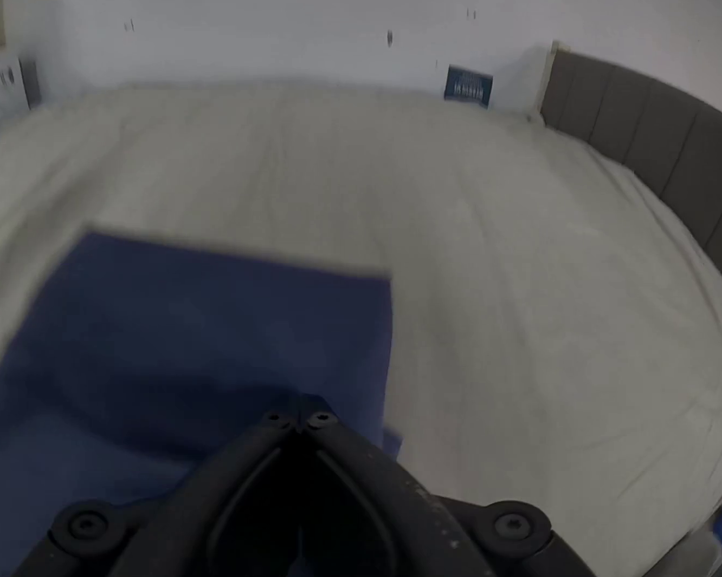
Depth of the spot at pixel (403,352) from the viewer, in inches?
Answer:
Roughly 7.3 in
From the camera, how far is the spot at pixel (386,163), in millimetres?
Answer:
Roughly 353 mm
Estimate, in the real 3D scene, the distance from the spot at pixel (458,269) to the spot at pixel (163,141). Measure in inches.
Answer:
Roughly 15.9 in
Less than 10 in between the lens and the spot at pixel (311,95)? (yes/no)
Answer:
No
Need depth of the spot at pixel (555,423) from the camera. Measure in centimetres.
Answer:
Roughly 16.7 cm
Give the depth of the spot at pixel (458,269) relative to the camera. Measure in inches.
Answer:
Roughly 9.6 in
